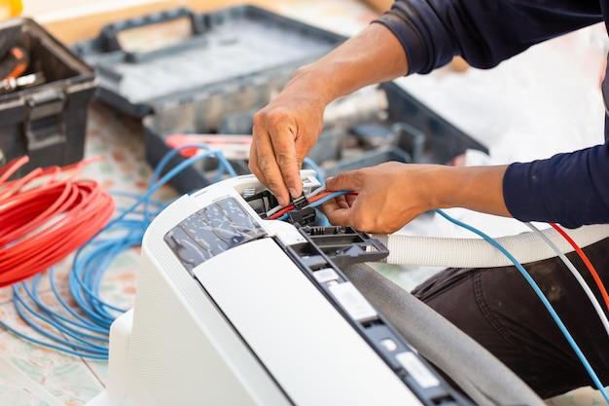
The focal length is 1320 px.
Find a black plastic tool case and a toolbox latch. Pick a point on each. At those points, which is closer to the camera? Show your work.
Black plastic tool case: pixel (235, 82), depth ≈ 189.3 cm
Toolbox latch: pixel (45, 119), depth ≈ 170.0 cm
Depths: 170.0 < 189.3
Closer: toolbox latch
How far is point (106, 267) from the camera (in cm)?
160.5
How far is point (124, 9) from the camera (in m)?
2.127
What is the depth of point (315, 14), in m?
2.348
